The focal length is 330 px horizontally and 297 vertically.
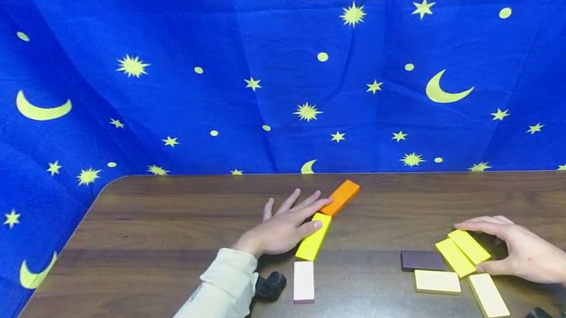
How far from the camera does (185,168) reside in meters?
0.699

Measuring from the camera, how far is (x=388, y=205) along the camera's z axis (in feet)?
1.957

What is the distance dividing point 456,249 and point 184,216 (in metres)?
0.465

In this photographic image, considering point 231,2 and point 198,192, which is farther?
point 198,192

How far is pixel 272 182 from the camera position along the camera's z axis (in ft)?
2.233

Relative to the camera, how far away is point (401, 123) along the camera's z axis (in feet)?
1.809

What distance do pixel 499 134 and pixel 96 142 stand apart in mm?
711

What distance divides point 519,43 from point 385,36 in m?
0.178

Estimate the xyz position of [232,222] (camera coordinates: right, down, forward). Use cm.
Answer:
(-8.8, 12.3, 61.8)

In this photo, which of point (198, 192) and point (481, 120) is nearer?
point (481, 120)

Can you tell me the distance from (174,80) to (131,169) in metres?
0.287

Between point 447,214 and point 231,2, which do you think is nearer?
point 231,2

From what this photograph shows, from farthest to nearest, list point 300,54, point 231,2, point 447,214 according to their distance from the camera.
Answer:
point 447,214 > point 300,54 > point 231,2

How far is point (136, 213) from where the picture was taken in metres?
0.651

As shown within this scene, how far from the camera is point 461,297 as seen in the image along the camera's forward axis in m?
0.470

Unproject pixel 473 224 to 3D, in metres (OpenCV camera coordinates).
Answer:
(0.297, 0.114, 0.504)

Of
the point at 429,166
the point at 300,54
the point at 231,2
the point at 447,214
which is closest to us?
the point at 231,2

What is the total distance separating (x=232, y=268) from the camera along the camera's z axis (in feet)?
1.496

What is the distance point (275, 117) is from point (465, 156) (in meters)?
0.355

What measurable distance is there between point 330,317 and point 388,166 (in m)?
0.310

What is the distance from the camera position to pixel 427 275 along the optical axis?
1.592 ft

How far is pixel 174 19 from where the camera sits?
0.433m

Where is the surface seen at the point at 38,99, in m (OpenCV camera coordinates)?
(-0.366, -0.101, 0.537)
